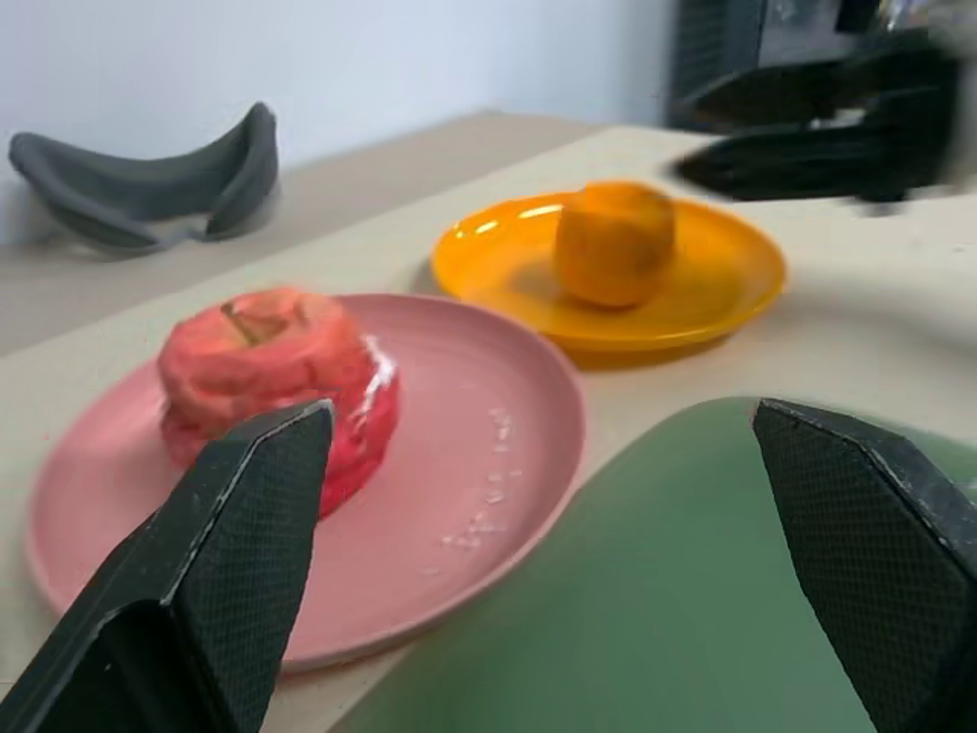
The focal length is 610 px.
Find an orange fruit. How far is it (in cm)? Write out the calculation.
Location: (615, 229)
Edges: (614, 182), (614, 306)
Apparent size = 306 − 182 = 124 px
Actual size ≈ 6.4 cm
Distance from the camera = focal length × actual size ÷ apparent size = 610 × 6.4 ÷ 124 = 31.5 cm
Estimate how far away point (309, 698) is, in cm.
16.5
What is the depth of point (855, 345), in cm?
29.5
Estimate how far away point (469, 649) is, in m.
0.17
